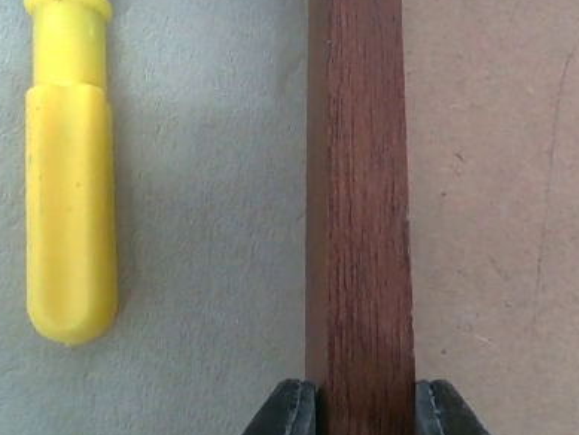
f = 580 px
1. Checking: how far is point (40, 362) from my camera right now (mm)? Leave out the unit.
137
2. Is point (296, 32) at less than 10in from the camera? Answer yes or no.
yes
